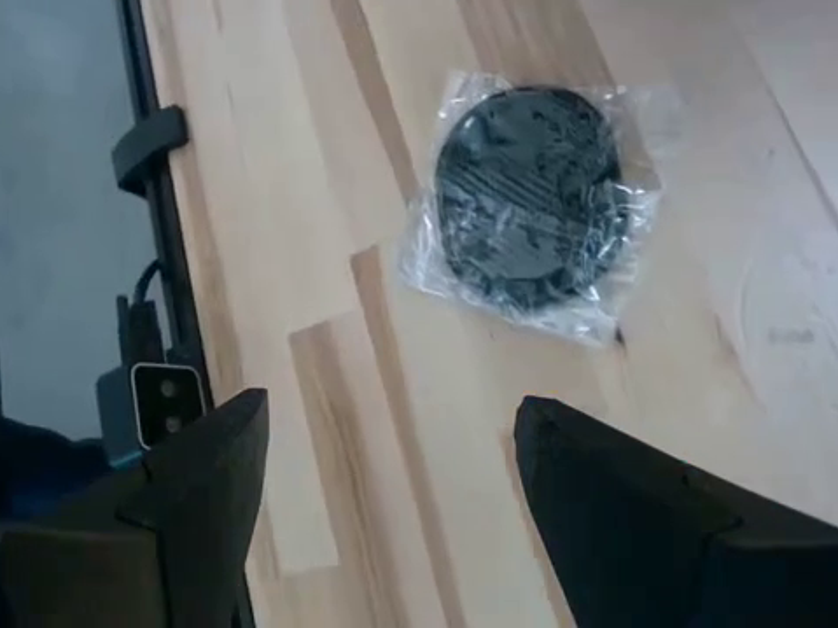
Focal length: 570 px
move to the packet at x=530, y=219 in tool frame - 6.9 centimeters right, then 1.1 centimeters up, then 13.6 centimeters forward
